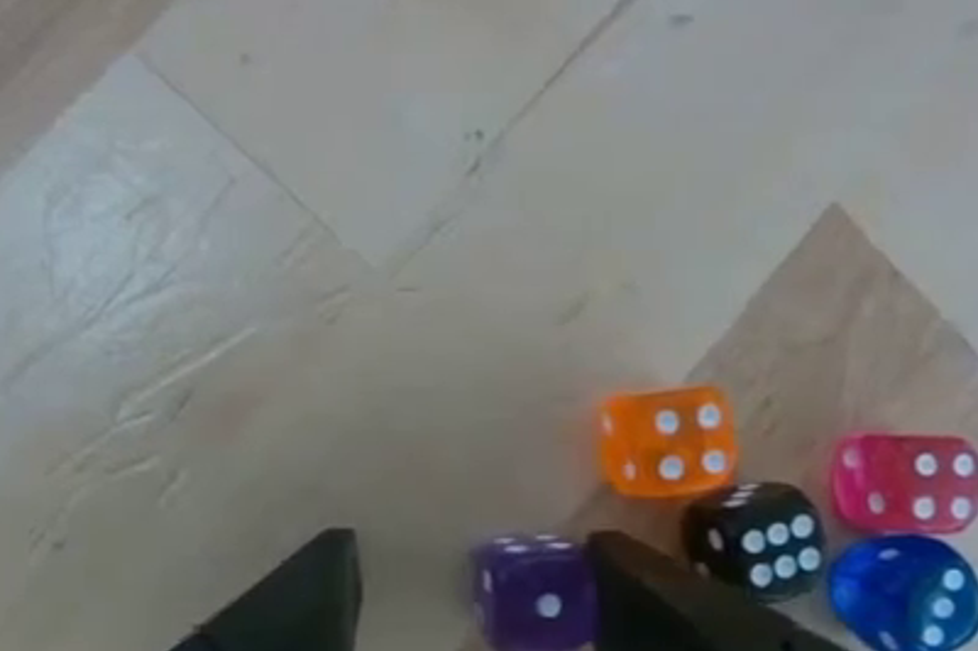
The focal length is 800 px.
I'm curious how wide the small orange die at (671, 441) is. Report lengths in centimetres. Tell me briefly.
I'd put it at 1.7 cm.

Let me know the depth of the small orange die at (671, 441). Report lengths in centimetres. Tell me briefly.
I'd estimate 10.1 cm.

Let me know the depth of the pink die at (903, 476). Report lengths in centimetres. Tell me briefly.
Somewhere near 10.9 cm.

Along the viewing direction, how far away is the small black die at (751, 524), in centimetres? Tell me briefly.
Depth: 10.5 cm.

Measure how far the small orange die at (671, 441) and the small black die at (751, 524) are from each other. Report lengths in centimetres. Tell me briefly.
About 1.7 cm, straight-line.

